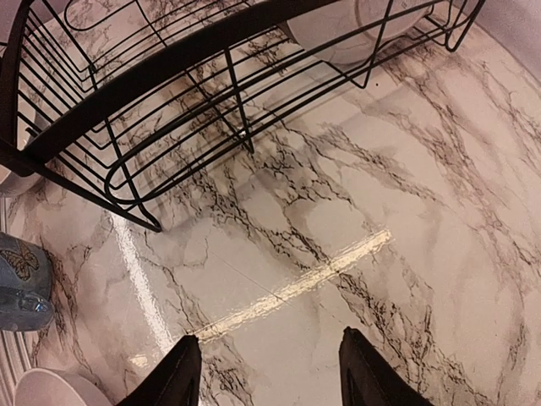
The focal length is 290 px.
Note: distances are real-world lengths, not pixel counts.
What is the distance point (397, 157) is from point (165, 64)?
0.680 ft

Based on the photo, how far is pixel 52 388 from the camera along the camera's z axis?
17.1cm

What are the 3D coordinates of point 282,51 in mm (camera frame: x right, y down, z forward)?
(21, -168, 298)

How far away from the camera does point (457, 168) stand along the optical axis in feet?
0.740

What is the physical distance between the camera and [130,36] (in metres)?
0.355

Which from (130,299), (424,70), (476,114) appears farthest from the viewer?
(424,70)

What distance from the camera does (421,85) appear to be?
0.859 ft

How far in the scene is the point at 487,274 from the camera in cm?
19.0

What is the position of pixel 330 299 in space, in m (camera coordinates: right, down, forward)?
(0.049, 0.073, 0.204)

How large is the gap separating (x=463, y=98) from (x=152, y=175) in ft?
1.091

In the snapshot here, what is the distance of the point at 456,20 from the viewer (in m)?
0.297

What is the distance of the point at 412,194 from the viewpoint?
223 millimetres

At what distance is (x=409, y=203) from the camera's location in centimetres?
22.1

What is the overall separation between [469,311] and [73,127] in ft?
0.929

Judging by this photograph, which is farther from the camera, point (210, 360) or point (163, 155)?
point (163, 155)

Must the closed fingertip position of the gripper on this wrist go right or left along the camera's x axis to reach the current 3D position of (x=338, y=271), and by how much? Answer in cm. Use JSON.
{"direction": "right", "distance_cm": 5.4}

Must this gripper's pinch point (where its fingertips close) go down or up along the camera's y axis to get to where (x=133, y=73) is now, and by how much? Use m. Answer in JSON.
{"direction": "up", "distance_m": 0.100}

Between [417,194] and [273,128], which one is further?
[273,128]

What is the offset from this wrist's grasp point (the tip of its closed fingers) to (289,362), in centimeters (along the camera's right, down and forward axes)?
(1.6, 6.7, 9.7)

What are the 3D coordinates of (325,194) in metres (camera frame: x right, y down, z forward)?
(0.050, -0.005, 0.233)

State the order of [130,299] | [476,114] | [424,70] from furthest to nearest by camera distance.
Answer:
[424,70]
[476,114]
[130,299]

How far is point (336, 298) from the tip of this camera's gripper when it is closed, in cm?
12.3

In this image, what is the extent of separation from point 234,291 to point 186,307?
41mm

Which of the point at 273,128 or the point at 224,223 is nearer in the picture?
the point at 224,223

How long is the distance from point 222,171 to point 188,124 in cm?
6.7

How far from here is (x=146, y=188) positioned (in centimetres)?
25.6

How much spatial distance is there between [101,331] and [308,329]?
178 mm
